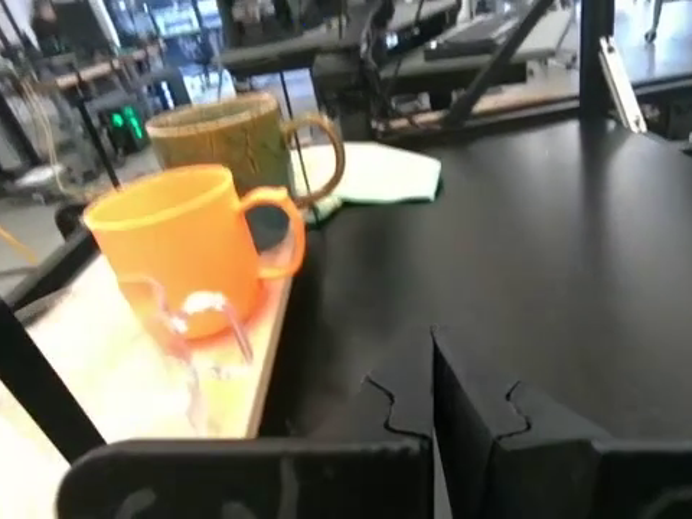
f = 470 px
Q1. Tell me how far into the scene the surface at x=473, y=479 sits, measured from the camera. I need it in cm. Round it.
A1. 7 cm

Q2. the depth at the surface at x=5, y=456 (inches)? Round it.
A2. 10 in

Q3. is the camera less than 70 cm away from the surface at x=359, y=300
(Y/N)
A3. Y

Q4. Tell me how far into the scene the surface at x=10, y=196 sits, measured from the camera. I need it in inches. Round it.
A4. 154 in

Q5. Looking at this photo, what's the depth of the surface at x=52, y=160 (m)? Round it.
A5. 3.93 m

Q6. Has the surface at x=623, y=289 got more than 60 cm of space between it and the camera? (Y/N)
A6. N

